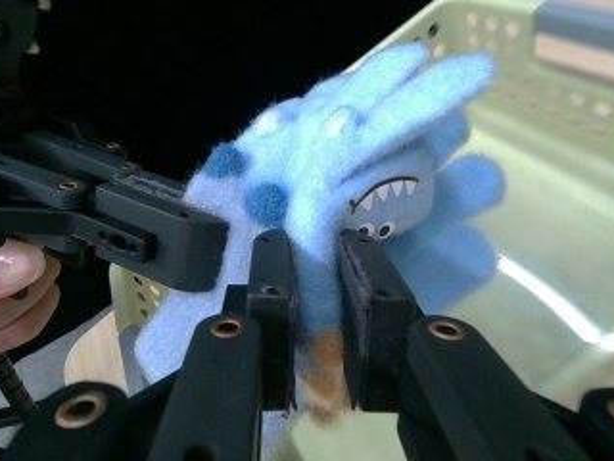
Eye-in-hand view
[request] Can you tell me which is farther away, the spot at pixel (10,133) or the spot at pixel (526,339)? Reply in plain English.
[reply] The spot at pixel (526,339) sits farther back.
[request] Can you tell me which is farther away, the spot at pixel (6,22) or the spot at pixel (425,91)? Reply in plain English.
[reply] The spot at pixel (6,22) sits farther back.
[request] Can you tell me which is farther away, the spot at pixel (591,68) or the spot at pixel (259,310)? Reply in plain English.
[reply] The spot at pixel (591,68) sits farther back.
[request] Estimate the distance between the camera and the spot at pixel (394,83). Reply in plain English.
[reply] It's about 11.1 cm away.
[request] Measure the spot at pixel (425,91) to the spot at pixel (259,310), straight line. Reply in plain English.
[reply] Roughly 6.6 cm.
